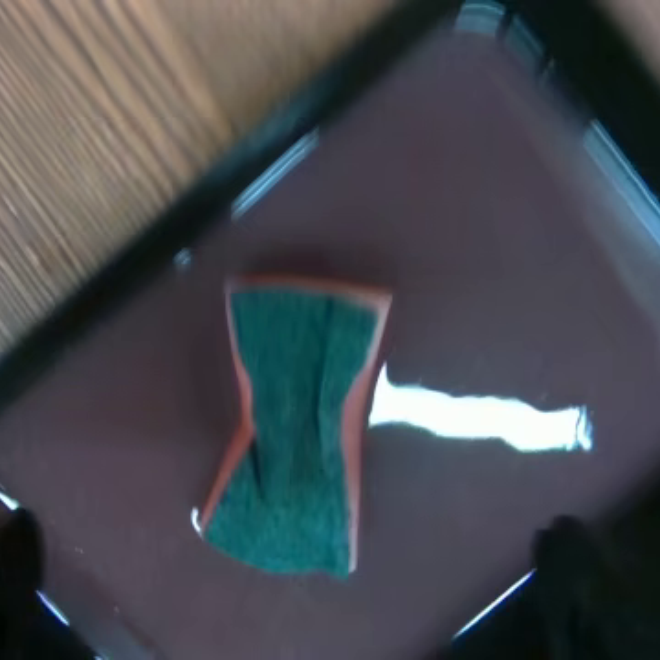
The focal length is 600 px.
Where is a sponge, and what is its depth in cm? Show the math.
Location: (279, 519)
Edges: (275, 572), (309, 281)
Size in pixels = √((309 − 275)² + (572 − 281)²) = 293 px
Actual size ≈ 9.3 cm
Depth = focal length × actual size / size in pixels = 600 × 9.3 / 293 = 19.0 cm
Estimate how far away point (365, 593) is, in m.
0.22
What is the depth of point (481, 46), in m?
0.20
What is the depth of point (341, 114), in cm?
20.2
